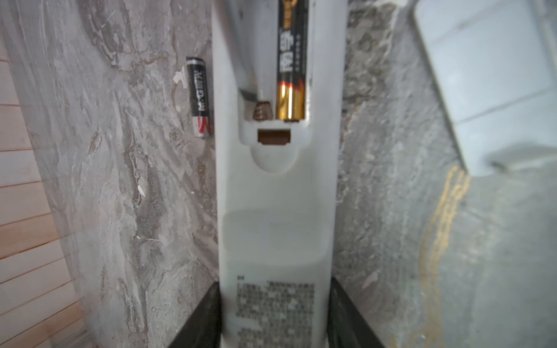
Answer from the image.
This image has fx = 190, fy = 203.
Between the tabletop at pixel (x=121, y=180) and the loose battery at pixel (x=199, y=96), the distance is six inches.
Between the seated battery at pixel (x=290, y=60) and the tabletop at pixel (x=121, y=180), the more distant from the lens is the tabletop.
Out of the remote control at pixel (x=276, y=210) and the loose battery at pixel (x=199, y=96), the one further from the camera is the loose battery.
